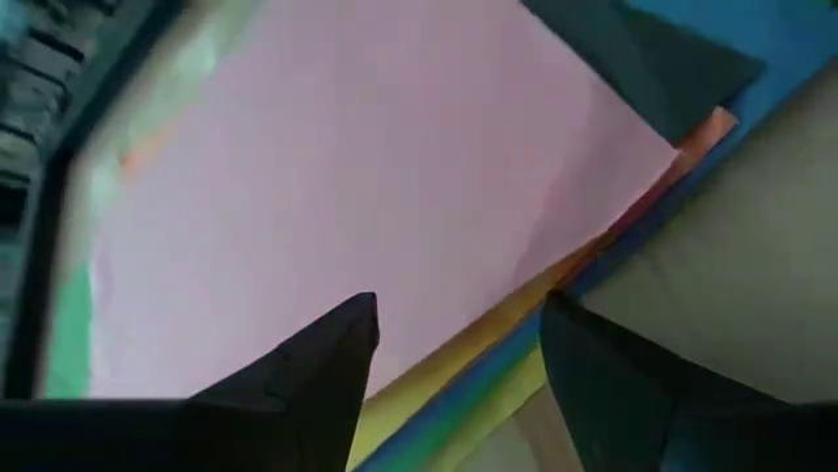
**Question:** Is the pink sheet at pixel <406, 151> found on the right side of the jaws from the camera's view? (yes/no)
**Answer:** no

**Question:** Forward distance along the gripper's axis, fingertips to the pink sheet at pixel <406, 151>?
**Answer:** ~62 mm

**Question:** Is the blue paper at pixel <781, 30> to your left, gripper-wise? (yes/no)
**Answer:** no

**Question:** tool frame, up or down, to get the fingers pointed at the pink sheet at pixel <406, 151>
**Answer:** up

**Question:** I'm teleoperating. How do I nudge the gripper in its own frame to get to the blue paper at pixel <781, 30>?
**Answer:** right 72 mm; up 67 mm; forward 11 mm

